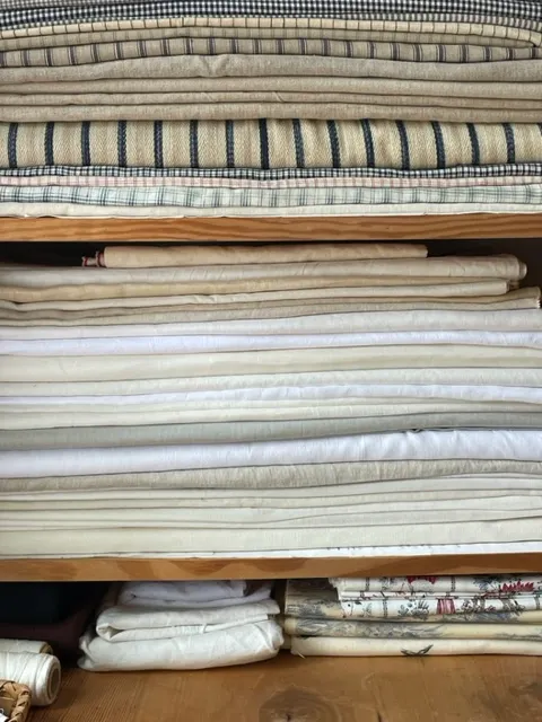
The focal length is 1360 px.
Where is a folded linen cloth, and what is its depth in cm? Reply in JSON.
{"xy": [247, 254], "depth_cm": 132.5}
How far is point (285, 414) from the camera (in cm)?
133.4
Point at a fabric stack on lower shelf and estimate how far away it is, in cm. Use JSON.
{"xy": [183, 626], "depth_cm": 137.1}
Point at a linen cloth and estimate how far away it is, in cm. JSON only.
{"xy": [185, 649], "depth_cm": 135.3}
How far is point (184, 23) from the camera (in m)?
1.227
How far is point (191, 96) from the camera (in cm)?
124.8
